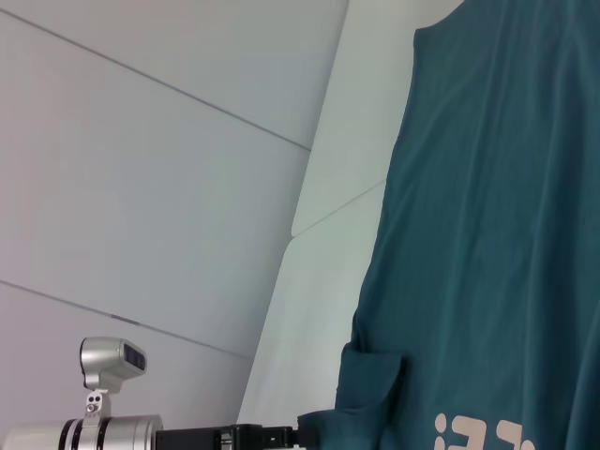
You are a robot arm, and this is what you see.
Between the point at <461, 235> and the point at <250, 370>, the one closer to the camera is the point at <461, 235>.
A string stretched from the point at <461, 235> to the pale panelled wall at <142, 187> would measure 63.1 centimeters.
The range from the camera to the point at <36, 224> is 89.4 centimeters.
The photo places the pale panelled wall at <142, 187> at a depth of 95.8 centimeters.
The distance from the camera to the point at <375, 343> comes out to 55.3 centimeters.
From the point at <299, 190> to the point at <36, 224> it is 44.6 centimeters.
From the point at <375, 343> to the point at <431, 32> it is 37.9 centimeters.
